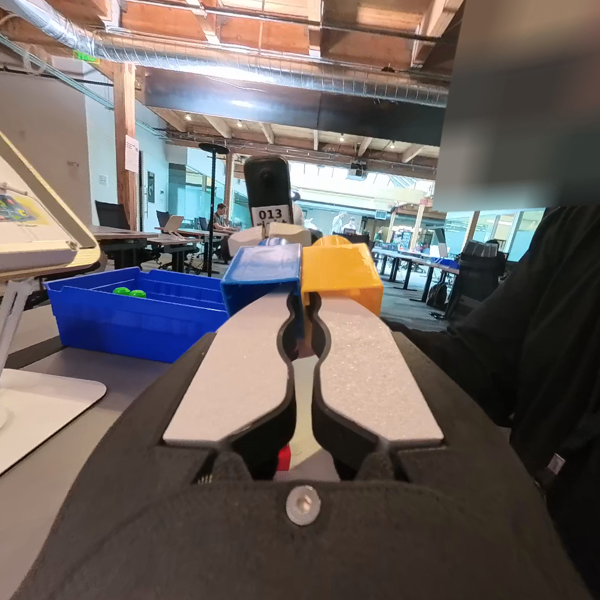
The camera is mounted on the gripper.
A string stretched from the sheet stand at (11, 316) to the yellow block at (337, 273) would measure 37.6 cm.
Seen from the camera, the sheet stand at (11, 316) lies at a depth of 30.8 cm.
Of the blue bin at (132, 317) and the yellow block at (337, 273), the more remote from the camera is the blue bin.
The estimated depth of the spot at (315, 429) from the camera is 7.5 cm.
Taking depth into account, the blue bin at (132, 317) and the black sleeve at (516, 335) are 51.7 cm apart.
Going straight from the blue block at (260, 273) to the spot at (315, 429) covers 6.4 cm.
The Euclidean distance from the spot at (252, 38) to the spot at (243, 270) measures 480.2 cm.
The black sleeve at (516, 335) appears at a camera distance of 34.2 cm.
